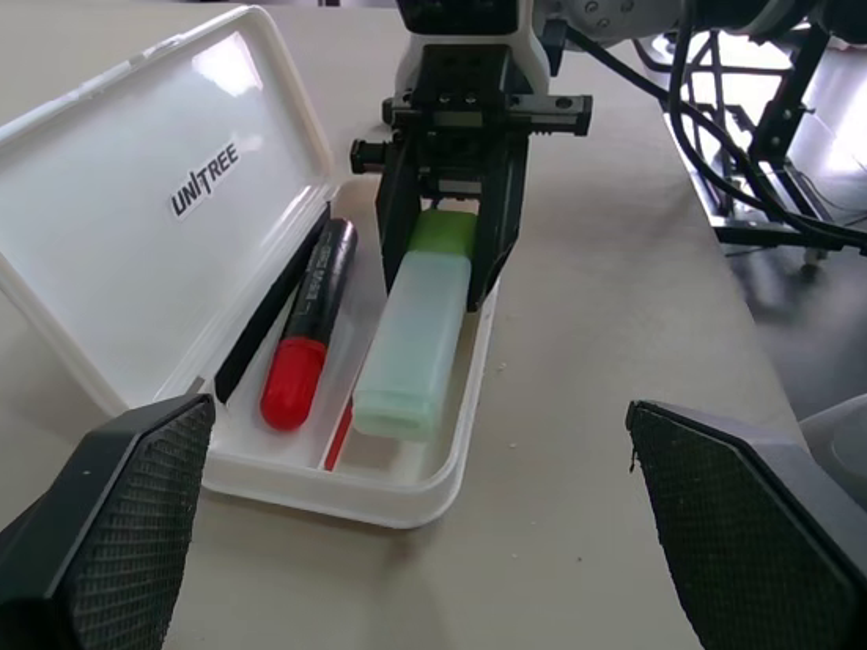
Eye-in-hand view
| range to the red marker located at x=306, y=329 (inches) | 9 |
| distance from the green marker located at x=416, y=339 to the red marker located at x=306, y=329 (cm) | 5 |
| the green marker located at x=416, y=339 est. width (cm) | 3 |
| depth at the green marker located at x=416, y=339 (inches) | 8 |
